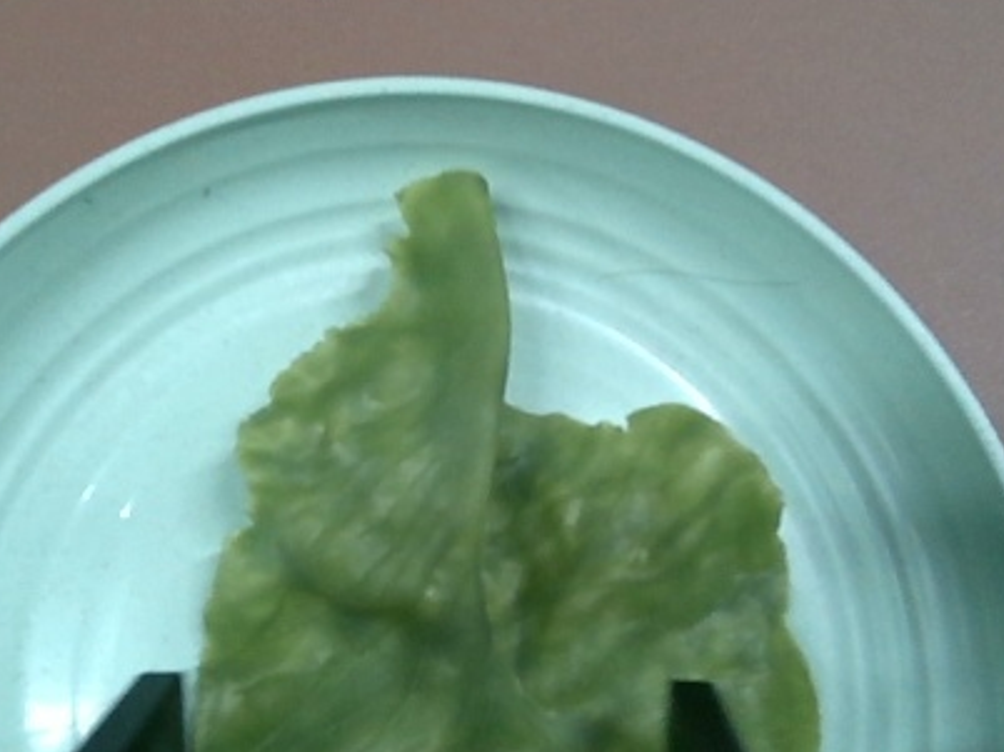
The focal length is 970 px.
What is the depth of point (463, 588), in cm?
14.8
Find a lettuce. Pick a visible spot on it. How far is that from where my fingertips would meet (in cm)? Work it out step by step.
Where the fingertips would meet: pixel (426, 739), depth ~ 16.4 cm
Lettuce: pixel (465, 588), depth ~ 14.8 cm
Forward = object depth - fingertip depth = 14.8 - 16.4 = -1.6 cm
Right of the fingertips ~ 0.7 cm
Down from the fingertips ~ -2.9 cm
Total distance = sqrt(forward**2 + right**2 + down**2) = sqrt((-1.6)**2 + 0.7**2 + (-2.9)**2) = 3.4 cm
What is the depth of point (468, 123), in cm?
17.3
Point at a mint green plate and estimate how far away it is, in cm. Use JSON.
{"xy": [11, 510], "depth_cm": 15.6}
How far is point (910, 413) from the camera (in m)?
0.17
